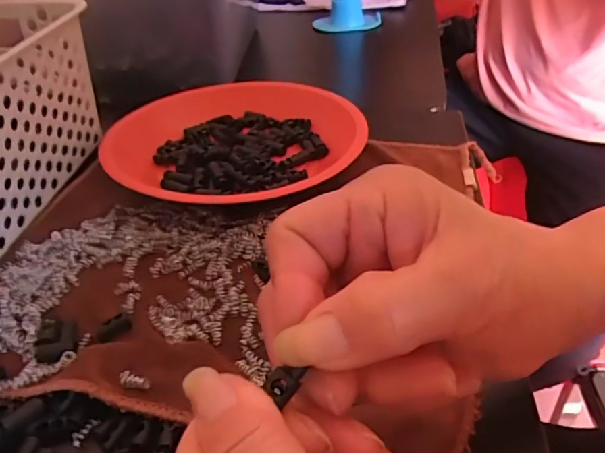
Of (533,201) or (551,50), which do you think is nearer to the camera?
(551,50)

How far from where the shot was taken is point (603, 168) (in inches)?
30.57

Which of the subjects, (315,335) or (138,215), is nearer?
(315,335)

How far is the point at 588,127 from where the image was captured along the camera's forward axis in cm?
79.2

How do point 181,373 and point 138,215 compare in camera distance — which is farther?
point 138,215

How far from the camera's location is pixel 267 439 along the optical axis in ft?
0.455

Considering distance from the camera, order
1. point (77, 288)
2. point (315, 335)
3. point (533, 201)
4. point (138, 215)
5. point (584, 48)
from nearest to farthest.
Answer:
point (315, 335)
point (77, 288)
point (138, 215)
point (584, 48)
point (533, 201)

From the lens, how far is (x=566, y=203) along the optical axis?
83.8cm

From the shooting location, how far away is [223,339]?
28.0 centimetres

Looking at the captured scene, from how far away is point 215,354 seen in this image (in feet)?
0.885

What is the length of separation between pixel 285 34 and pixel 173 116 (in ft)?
1.115

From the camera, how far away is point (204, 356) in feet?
0.872

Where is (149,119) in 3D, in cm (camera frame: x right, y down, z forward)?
(-13.3, -9.3, 46.3)

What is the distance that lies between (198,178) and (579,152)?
2.114ft

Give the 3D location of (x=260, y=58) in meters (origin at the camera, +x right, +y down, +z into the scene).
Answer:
(-0.060, -0.238, 0.753)

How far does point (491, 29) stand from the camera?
2.741ft

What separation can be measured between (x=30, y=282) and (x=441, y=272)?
26.2cm

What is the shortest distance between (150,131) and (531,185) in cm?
67.2

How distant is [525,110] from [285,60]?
37.8 cm

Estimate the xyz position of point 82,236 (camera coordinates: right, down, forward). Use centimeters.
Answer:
(-14.5, 0.7, 35.2)

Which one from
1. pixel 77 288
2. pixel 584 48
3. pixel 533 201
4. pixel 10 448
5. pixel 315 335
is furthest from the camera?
pixel 533 201

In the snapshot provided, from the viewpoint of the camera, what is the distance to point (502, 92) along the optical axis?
84.4 cm

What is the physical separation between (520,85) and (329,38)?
328 mm
